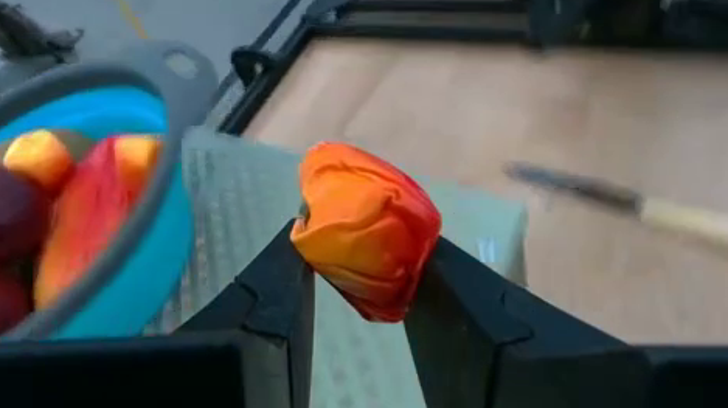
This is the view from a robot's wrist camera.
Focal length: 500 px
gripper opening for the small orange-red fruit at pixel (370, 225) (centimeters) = 2.4
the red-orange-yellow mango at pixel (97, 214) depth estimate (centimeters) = 24.1
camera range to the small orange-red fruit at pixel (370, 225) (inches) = 3.3
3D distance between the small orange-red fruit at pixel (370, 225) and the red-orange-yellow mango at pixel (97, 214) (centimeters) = 19.5
